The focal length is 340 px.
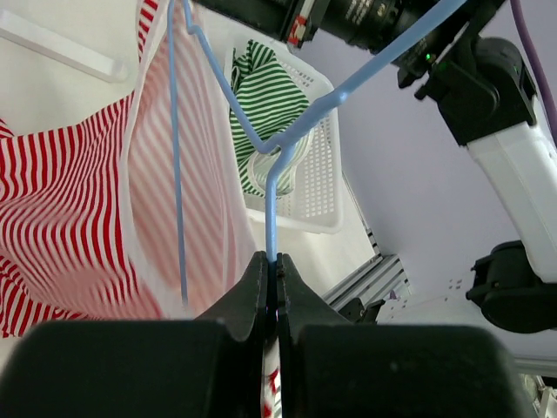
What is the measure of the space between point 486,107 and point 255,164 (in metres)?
0.37

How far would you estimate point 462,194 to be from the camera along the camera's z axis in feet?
2.44

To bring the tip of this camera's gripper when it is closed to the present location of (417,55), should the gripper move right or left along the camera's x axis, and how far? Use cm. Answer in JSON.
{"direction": "right", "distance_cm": 11.3}

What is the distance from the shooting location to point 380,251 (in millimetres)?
919

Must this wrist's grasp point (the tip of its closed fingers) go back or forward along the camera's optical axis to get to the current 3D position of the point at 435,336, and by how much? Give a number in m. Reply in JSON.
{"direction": "back", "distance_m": 0.116}

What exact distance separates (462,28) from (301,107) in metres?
0.38

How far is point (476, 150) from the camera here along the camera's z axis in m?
0.29

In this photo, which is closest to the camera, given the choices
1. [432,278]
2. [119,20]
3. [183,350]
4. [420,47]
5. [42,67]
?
[183,350]

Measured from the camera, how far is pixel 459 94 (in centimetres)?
26.2

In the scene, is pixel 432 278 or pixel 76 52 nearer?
pixel 76 52

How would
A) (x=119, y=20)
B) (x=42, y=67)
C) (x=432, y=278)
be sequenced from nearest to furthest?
(x=42, y=67) < (x=119, y=20) < (x=432, y=278)

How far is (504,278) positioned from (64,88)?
63.4 cm

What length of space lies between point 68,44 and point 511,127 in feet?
1.85

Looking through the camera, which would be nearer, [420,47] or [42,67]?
[420,47]

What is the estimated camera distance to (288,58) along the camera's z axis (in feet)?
2.19

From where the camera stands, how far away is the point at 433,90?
271 mm

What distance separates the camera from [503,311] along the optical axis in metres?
0.38

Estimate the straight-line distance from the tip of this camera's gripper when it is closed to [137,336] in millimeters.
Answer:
117

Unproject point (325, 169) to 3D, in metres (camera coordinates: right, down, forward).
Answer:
(0.092, -0.087, 0.691)

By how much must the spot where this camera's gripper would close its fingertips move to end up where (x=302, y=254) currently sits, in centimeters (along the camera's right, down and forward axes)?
(4.8, 6.8, 55.0)

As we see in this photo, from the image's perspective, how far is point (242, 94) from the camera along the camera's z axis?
0.56 metres

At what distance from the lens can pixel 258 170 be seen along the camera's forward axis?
58.1cm

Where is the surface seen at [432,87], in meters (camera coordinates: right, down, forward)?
(0.122, -0.100, 0.270)

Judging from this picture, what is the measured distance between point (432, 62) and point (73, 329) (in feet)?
1.03

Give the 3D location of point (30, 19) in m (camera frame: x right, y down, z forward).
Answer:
(-0.358, -0.276, 0.482)

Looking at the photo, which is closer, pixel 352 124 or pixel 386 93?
pixel 386 93

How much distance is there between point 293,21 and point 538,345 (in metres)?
0.79
